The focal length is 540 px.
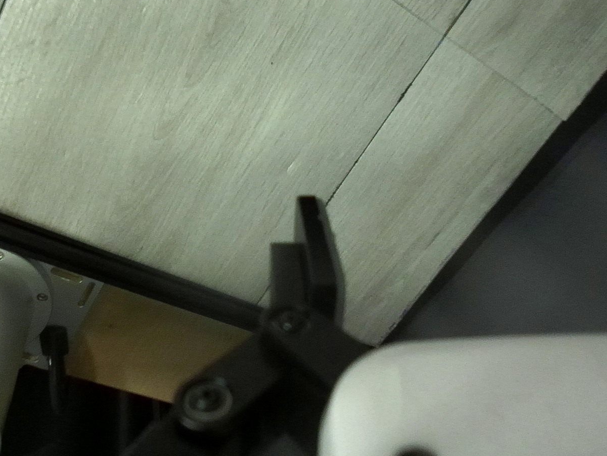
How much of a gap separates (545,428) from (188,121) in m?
0.397

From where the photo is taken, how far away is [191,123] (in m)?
0.435

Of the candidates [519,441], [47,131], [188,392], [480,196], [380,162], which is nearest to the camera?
[519,441]

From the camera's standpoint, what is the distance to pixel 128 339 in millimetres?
536

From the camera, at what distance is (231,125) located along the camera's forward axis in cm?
44.4

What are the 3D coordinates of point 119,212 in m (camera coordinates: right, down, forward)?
(-0.160, -0.014, 0.460)

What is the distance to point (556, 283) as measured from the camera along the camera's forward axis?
0.548 metres

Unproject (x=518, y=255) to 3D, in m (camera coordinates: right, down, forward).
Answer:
(0.222, 0.029, 0.588)

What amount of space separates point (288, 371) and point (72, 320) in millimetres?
457

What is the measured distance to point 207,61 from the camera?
0.412 meters

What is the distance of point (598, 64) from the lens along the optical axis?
0.508 metres

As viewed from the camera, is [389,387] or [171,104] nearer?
[389,387]

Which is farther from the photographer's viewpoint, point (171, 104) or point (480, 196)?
point (480, 196)

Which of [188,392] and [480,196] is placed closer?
[188,392]

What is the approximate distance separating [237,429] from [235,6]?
0.361 m

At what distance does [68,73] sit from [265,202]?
0.643 ft

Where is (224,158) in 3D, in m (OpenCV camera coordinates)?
(-0.068, -0.059, 0.459)

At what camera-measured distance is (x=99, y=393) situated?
62.6cm

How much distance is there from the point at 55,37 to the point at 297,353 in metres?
0.363

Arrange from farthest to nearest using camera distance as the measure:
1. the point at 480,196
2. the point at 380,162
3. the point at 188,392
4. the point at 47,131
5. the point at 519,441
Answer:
the point at 480,196 > the point at 380,162 > the point at 47,131 > the point at 188,392 > the point at 519,441

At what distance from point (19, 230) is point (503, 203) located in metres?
0.480

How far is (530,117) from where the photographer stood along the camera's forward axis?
20.42 inches

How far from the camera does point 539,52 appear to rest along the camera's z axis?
0.484 m
